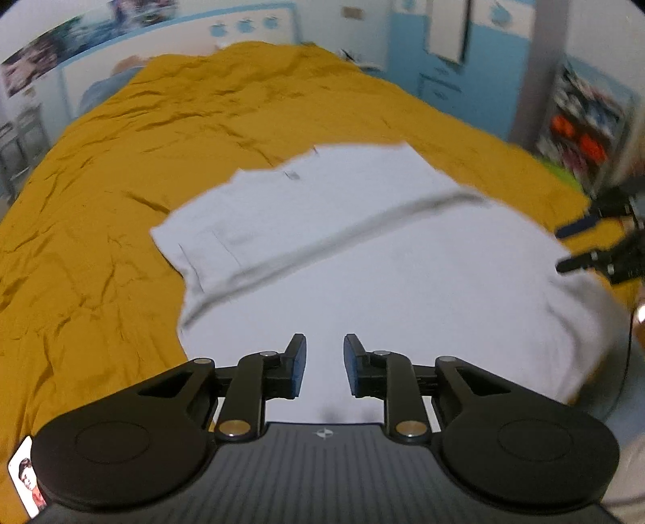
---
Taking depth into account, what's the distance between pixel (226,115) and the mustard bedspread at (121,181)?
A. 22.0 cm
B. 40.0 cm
B
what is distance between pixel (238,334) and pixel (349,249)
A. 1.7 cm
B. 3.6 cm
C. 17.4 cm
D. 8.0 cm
C
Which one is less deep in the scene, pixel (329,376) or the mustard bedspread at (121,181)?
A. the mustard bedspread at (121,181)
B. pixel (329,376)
B
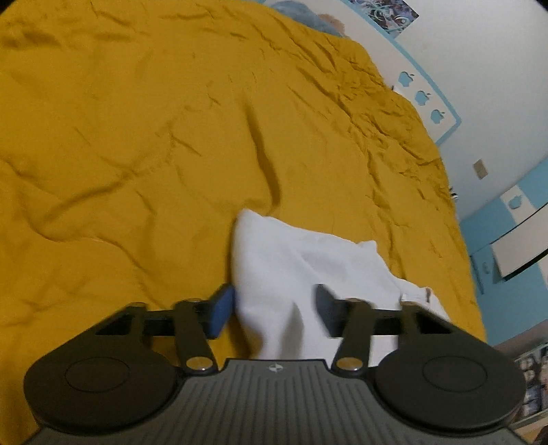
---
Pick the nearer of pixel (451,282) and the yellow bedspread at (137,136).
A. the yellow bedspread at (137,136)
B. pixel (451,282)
A
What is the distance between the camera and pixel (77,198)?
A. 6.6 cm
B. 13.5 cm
B
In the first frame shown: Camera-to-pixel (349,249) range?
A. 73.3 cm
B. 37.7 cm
B
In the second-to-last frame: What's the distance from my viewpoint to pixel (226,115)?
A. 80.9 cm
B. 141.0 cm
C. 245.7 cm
A
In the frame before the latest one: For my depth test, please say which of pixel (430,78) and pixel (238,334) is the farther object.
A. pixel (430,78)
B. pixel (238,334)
A
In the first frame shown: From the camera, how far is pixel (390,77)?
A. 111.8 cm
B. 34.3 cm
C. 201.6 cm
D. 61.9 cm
C
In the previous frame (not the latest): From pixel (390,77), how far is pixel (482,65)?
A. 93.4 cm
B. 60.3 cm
A
